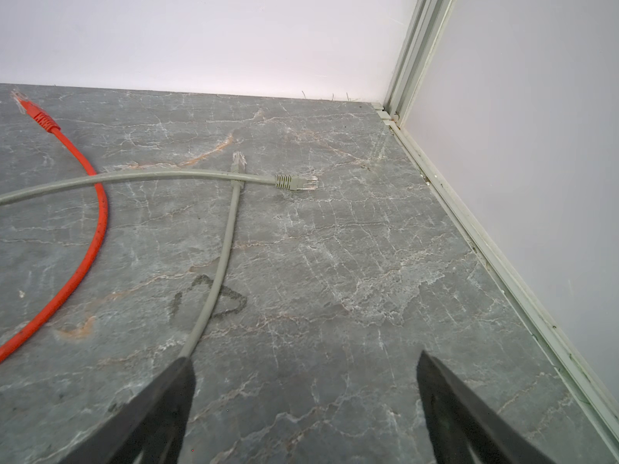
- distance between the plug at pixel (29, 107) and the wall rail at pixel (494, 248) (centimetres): 45.1
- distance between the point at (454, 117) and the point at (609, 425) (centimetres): 30.8
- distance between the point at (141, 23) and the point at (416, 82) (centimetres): 38.9
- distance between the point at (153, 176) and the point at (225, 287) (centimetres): 13.6
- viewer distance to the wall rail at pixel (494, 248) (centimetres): 25.8
